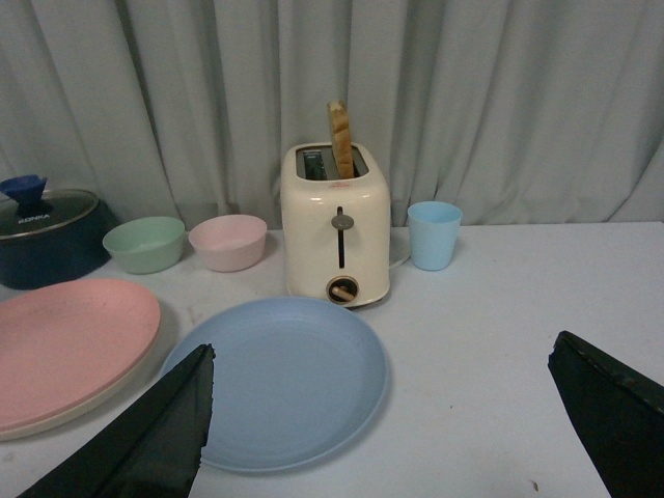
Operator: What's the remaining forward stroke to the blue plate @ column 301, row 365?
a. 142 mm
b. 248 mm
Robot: b. 248 mm
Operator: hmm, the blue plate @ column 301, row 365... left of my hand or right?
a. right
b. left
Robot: b. left
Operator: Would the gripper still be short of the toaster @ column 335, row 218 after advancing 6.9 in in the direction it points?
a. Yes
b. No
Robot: a. Yes
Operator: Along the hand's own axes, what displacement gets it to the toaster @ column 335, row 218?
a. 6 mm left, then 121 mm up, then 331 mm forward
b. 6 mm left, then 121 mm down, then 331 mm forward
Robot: b. 6 mm left, then 121 mm down, then 331 mm forward
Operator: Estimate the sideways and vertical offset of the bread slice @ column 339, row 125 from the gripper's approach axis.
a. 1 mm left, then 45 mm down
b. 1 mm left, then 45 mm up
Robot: a. 1 mm left, then 45 mm down
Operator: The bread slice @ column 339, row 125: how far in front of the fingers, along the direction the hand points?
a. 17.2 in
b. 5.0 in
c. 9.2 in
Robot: a. 17.2 in
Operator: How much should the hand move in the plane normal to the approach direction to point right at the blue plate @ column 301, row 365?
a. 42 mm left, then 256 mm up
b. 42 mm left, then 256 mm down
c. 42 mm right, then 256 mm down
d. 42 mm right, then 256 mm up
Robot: b. 42 mm left, then 256 mm down
